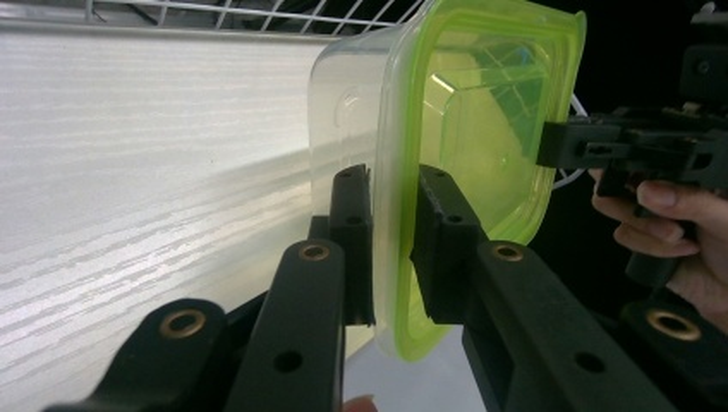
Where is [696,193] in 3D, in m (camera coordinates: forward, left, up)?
(0.193, -0.174, 0.007)

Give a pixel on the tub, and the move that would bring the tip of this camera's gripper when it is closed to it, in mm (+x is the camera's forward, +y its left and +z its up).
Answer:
(479, 129), offset (77, -53, 33)

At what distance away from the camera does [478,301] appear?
0.251ft

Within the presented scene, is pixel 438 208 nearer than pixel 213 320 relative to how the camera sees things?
No

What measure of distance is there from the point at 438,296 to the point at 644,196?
176mm

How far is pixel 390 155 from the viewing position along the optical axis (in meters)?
0.099

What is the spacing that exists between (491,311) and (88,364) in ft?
0.920

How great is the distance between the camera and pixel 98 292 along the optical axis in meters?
0.255

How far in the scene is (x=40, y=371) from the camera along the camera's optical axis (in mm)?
226

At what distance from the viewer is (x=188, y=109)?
26.6 cm

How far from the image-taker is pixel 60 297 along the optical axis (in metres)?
0.242

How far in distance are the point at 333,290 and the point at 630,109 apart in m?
0.269

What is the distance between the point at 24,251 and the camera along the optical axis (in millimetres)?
232

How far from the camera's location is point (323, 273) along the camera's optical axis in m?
0.069

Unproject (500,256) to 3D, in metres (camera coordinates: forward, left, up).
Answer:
(0.075, -0.028, -0.010)

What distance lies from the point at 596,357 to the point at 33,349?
302mm

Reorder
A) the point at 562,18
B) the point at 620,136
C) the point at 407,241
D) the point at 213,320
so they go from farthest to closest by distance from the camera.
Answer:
the point at 620,136
the point at 562,18
the point at 407,241
the point at 213,320

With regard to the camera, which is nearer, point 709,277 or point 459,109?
point 459,109
